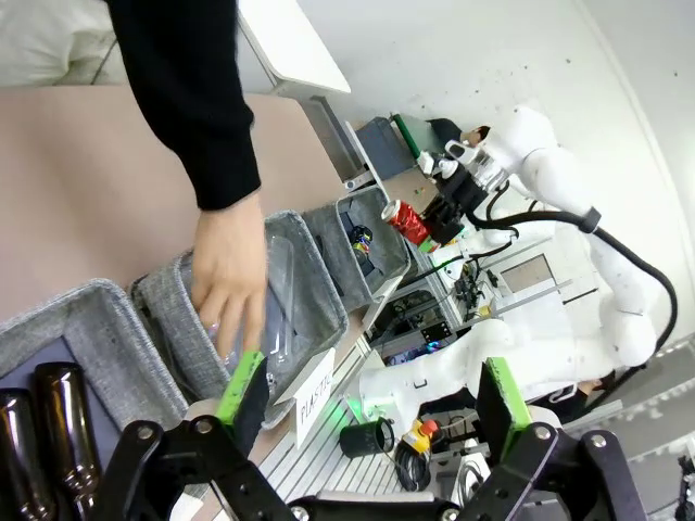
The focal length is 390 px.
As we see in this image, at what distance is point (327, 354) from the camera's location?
0.53 m

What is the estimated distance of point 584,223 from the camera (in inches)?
20.61

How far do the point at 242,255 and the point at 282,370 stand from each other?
0.804ft

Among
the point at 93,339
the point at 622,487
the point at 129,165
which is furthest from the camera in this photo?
the point at 129,165

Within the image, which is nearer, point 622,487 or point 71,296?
point 622,487

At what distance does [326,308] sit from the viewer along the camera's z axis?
0.60 metres

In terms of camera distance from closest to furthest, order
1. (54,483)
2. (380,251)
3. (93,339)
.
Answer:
1. (54,483)
2. (93,339)
3. (380,251)

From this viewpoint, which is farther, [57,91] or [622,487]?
[57,91]

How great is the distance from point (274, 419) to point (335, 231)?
1.237 feet

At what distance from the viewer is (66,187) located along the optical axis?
0.34 m

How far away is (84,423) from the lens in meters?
0.26

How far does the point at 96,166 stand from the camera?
1.274ft

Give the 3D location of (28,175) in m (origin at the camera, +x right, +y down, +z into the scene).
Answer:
(-0.353, -0.113, 0.307)

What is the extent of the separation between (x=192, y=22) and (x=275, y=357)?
1.434 ft

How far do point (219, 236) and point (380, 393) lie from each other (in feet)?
1.94

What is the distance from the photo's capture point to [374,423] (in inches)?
29.04

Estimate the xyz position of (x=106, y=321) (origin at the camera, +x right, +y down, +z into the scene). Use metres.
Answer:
(-0.221, 0.037, 0.300)

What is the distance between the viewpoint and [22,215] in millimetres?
287

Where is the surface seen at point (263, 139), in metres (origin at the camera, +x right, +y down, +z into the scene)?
(-0.187, -0.286, 0.748)

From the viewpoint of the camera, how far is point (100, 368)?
311 millimetres

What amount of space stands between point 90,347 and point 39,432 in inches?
3.88

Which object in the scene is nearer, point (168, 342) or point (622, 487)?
point (622, 487)

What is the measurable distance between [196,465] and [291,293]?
0.52 m
